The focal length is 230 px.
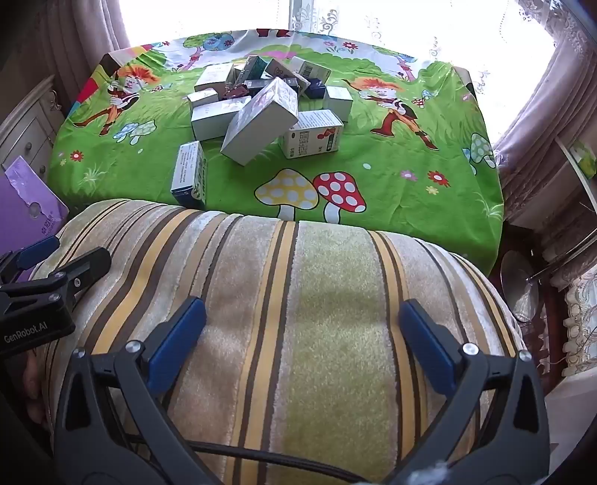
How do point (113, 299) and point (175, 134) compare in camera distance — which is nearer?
point (113, 299)

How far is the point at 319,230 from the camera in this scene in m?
0.154

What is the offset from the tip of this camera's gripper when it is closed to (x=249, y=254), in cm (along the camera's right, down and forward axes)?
(-3.2, -2.3, 0.4)

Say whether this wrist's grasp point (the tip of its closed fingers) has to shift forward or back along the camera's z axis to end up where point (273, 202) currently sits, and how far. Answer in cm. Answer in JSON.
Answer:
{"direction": "forward", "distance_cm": 9.8}

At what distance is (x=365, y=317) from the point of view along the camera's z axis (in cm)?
10.8

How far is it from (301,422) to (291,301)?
61 millimetres

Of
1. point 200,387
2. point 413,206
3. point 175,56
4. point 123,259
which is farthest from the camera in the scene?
point 175,56

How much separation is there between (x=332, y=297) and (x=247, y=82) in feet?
1.117

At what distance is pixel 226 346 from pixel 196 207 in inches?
6.27

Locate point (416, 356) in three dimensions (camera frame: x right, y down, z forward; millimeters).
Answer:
(51, 56, 83)

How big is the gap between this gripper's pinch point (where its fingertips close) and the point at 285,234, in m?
0.041

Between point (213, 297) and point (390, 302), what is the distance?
0.095m

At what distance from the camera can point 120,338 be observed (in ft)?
0.274

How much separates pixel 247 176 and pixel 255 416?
0.743 feet

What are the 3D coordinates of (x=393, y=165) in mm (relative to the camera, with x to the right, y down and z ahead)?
(118, -85, 272)

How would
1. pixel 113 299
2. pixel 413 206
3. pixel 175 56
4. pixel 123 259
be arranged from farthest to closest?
1. pixel 175 56
2. pixel 413 206
3. pixel 123 259
4. pixel 113 299

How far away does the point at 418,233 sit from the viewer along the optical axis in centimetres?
22.1

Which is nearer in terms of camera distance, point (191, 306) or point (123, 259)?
point (191, 306)

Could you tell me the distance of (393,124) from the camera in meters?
0.328

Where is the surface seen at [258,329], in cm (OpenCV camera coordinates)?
(-2.1, 4.7, 10.2)

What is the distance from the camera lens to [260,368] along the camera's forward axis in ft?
0.287

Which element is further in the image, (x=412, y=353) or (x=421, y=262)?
(x=421, y=262)

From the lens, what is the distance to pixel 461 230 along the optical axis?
0.228 meters

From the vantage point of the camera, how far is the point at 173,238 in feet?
0.448

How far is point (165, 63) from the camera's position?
436mm

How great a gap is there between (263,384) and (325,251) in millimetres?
83

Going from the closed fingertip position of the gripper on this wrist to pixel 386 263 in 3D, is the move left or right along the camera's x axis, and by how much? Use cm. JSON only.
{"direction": "right", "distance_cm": 5.0}
